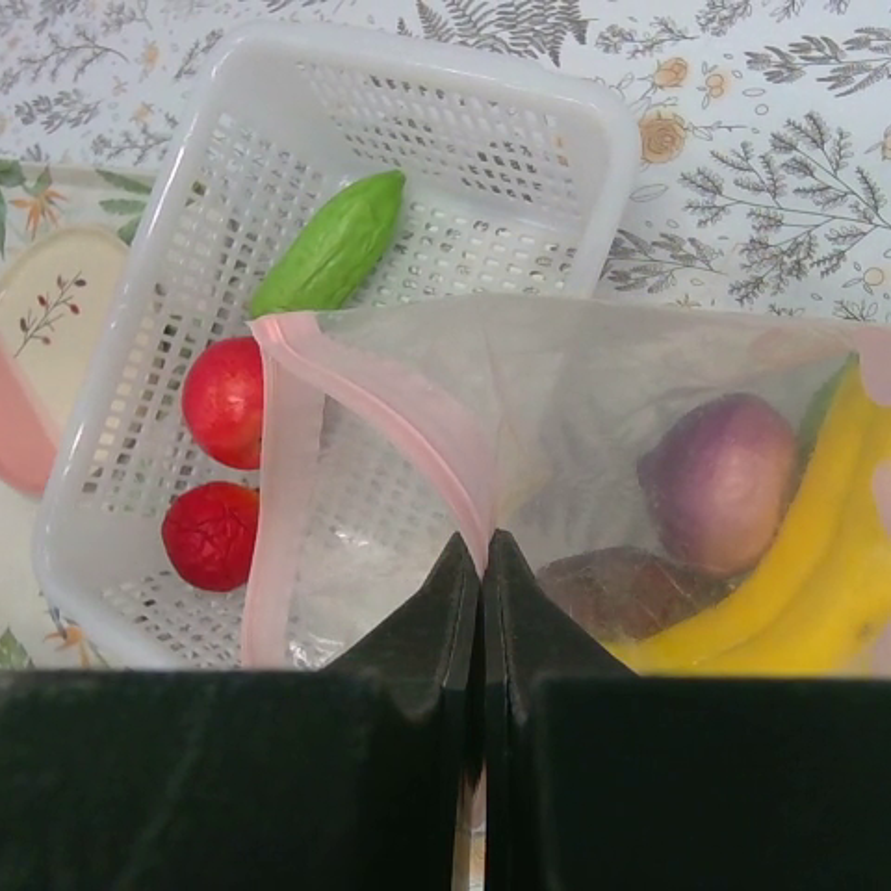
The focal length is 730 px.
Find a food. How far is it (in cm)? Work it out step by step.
Location: (212, 524)
Edge pixels: (201, 588), (216, 481)
Size in the image = √((216 − 201)² + (588 − 481)²) = 108 px
Actual size ≈ 6.3 cm
Depth = focal length × actual size / size in the image = 730 × 6.3 / 108 = 42.6 cm
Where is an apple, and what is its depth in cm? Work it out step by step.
Location: (223, 381)
Edge pixels: (222, 340), (222, 463)
Size in the image = 463 − 340 = 123 px
Actual size ≈ 7.2 cm
Depth = focal length × actual size / size in the image = 730 × 7.2 / 123 = 42.7 cm
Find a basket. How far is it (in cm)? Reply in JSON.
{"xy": [516, 153], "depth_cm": 37.5}
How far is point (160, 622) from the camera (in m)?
0.41
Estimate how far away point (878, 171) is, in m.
0.37
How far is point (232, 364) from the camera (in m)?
0.41
